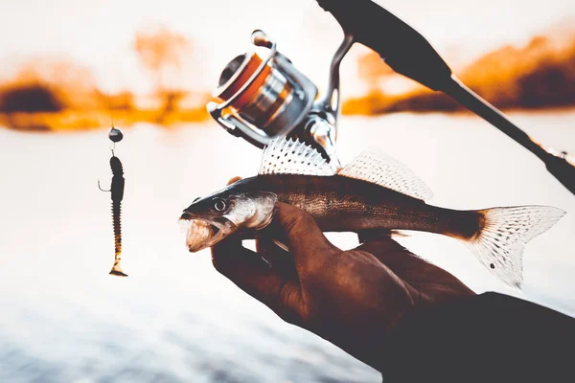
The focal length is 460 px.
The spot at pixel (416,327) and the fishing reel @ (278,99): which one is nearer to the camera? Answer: Pretty sure it's the spot at pixel (416,327).
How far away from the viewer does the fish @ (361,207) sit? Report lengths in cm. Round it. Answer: 25 centimetres, roughly.
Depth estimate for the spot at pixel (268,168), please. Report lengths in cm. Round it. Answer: About 25 centimetres from the camera.
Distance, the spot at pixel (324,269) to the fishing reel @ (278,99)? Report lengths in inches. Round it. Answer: Straight line: 6 inches.
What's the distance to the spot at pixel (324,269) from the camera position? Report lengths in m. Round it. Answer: Its depth is about 0.21 metres.
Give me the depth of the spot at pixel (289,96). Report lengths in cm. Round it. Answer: Roughly 33 centimetres from the viewpoint.
